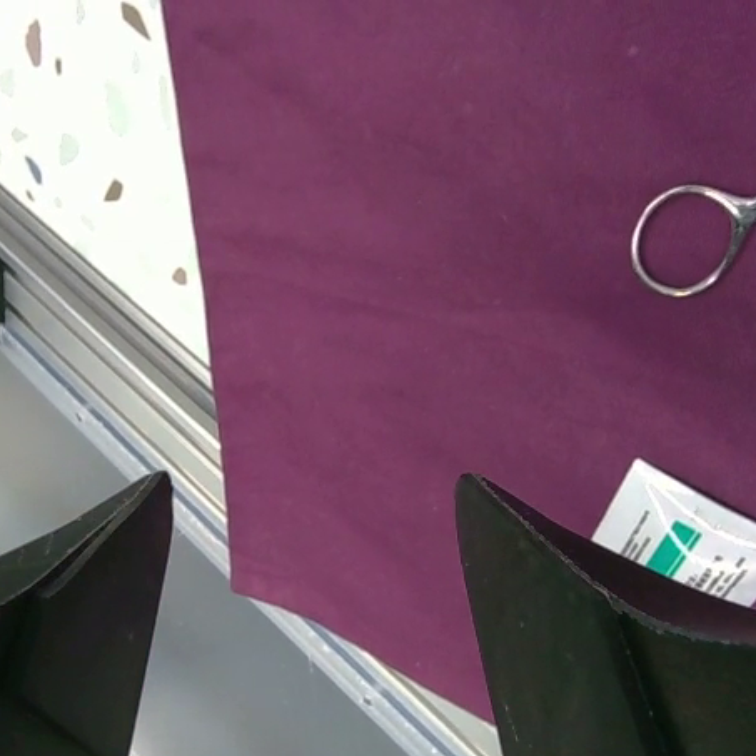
> Which way must you shift to be aligned with the green-and-white packet at (690, 543): left or right?
right
> How far must the end effector move forward until its tips are level with the green-and-white packet at (690, 543)? (in cm) Just the number.
1.2
